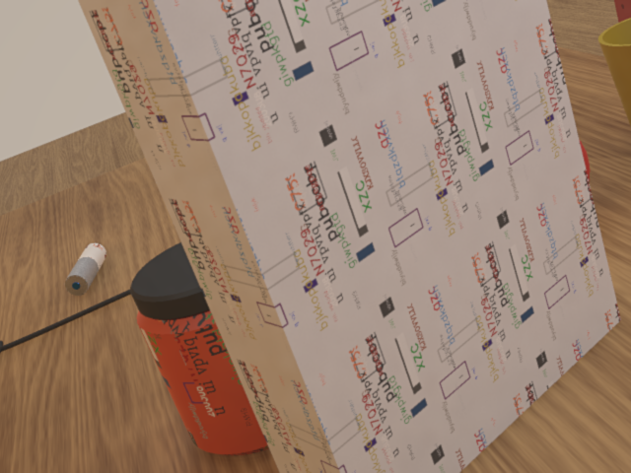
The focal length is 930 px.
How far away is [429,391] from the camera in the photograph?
426 millimetres

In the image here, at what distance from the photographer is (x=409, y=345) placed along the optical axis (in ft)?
1.360

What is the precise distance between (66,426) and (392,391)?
0.964 ft

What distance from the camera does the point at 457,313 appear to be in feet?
1.417

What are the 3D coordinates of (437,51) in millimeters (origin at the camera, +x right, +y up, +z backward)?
(53, 81, -406)

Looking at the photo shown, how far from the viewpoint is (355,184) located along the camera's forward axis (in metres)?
0.385

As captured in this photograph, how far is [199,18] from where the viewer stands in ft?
1.086

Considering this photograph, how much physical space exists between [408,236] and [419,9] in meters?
0.098

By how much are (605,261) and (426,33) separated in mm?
180

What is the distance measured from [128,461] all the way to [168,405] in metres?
0.055

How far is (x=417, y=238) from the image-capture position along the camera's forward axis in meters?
0.410

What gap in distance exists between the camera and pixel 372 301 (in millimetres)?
397

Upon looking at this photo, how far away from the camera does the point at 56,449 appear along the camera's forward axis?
59.4 cm

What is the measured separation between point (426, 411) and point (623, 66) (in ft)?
1.177

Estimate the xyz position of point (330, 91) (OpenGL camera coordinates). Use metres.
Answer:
(0.006, 0.058, -0.371)

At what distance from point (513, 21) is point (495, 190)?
0.080m

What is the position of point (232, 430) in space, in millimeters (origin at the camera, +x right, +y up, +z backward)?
(-45, -106, -505)

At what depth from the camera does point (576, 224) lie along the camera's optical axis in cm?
48.1
